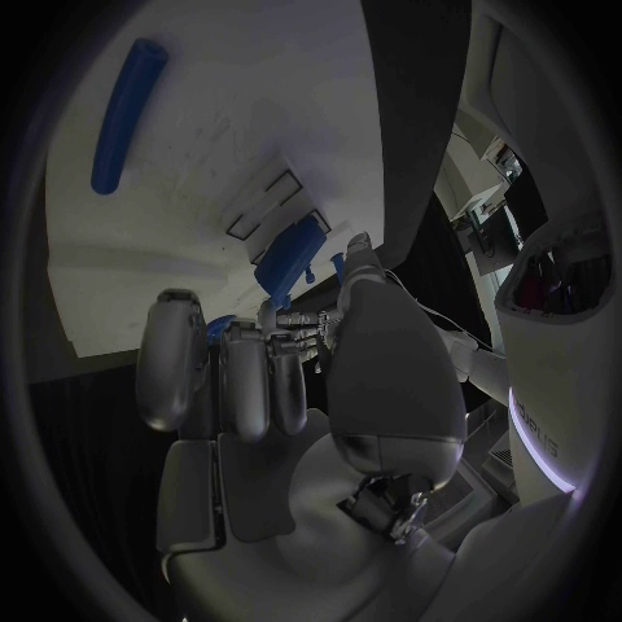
From the lens, the spot at pixel (193, 248) is about 11.6 centimeters away.
In camera coordinates, the spot at pixel (240, 214) has a depth of 10.1 centimeters.
Seen from the camera, the spot at pixel (345, 191) lies further off than the spot at pixel (226, 197) by about 4.3 centimeters.
The actual distance between the spot at pixel (226, 197) and the spot at pixel (372, 231) is close to 20.9 centimeters.
The distance from the camera to the spot at pixel (220, 222) is 11.1 centimeters.
distance from the spot at pixel (268, 207) to the spot at pixel (345, 191) is roughly 7.3 centimeters
In this image, the depth of the spot at pixel (372, 231) is roughly 23.8 centimeters.
